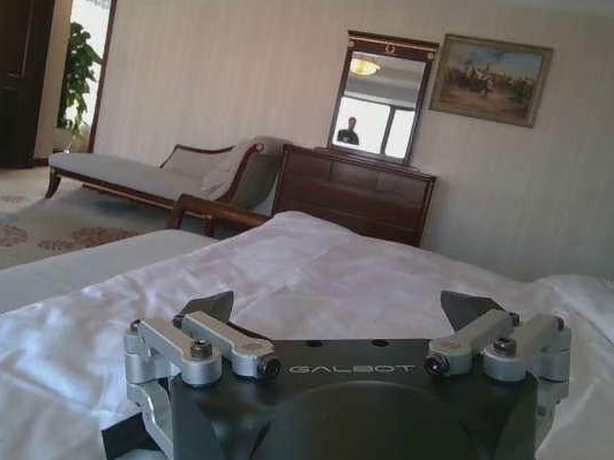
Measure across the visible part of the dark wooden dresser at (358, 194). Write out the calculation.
Actual span ≈ 110.5 cm
Endpoints: (279, 177), (428, 210)
Span in the image = √((428 − 279)² + (210 − 177)²) = 153 px
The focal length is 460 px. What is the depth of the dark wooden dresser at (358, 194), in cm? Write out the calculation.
Depth = focal length × actual span / span in the image = 460 × 110.5 / 153 = 332.2 cm
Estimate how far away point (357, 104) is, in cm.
365.0
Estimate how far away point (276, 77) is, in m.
3.831
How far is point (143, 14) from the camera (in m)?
4.104
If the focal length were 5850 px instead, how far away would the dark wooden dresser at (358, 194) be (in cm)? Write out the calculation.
Depth = focal length × actual span / span in the image = 5850 × 110.5 / 153 = 4225.0 cm
